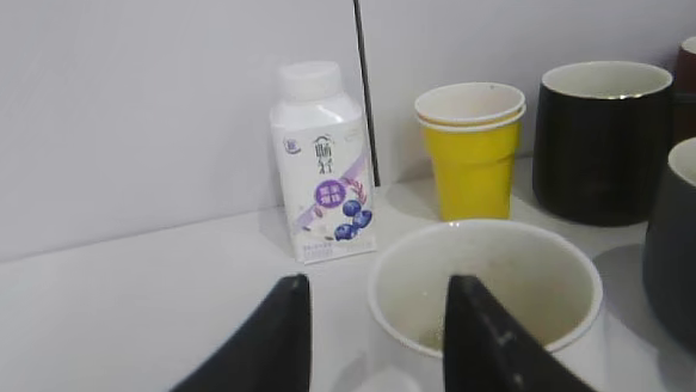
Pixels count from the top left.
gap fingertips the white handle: 0.074m
